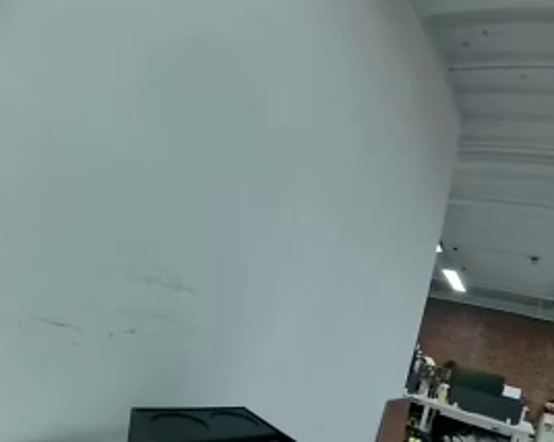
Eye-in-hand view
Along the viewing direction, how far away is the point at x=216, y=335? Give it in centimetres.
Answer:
58.2 centimetres.
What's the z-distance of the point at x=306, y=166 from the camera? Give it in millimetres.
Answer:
786 millimetres.
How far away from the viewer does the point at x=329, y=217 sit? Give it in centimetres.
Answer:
86.2 centimetres.
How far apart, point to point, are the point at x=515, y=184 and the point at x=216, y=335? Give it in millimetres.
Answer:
2877 millimetres.
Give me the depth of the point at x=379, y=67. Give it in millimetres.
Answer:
1052 millimetres.
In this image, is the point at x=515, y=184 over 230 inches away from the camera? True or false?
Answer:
False.
